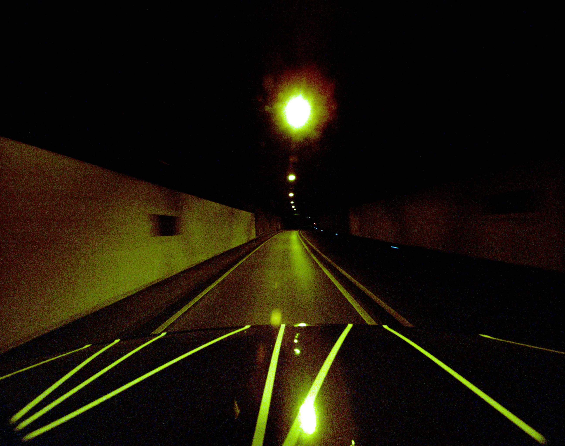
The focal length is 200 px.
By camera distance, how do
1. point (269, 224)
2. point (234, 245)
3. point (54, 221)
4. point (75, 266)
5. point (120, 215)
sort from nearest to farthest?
point (54, 221) < point (75, 266) < point (120, 215) < point (234, 245) < point (269, 224)

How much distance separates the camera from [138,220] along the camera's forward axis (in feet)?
15.3

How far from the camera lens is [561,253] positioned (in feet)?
14.6

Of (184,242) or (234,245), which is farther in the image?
(234,245)

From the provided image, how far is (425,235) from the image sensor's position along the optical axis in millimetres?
8808

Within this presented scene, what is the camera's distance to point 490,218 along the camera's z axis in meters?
5.93

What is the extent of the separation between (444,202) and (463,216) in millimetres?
970

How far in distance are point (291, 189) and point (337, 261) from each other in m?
10.4

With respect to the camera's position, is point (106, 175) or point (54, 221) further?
point (106, 175)

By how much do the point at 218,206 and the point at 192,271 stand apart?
4261 millimetres

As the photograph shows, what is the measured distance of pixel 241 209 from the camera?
15.3 metres

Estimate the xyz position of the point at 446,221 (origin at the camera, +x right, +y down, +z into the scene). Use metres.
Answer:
(6.24, -0.15, 7.61)

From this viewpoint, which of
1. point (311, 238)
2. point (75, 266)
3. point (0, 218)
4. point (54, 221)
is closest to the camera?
point (0, 218)

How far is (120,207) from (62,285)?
5.65 feet

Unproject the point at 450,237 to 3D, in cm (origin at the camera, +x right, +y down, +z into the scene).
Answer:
(625, 45, 743)

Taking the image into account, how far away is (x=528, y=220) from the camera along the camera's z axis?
5009 millimetres

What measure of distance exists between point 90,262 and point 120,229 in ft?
2.89

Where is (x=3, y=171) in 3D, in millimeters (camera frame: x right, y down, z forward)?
(-3484, -665, 2468)

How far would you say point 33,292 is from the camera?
2647 millimetres

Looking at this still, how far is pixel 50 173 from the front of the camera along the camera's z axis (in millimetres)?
2949

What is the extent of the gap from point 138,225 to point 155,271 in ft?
4.17

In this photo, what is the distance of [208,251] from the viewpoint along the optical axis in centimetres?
857
